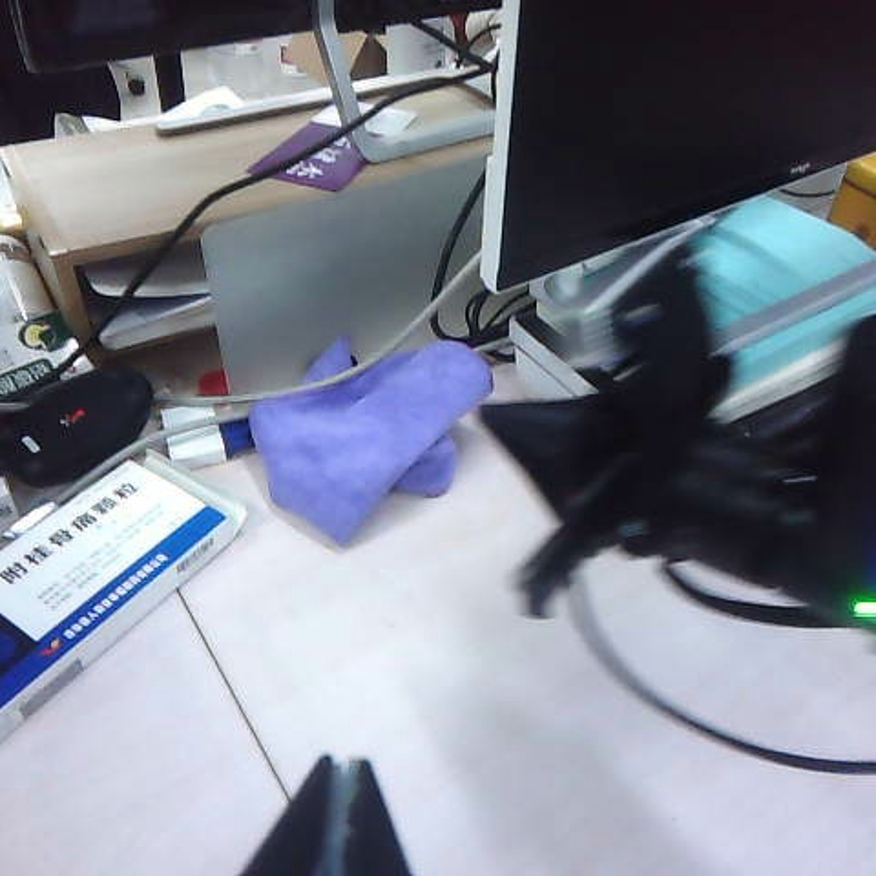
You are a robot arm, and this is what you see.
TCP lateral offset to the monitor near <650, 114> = 13.1 cm right
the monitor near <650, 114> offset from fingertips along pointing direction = 42.8 cm
